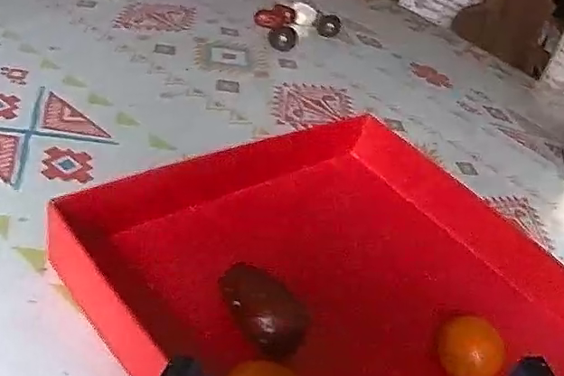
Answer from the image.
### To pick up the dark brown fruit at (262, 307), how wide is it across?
27 mm.

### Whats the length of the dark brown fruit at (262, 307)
45 mm.

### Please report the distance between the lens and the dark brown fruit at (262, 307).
225 mm.

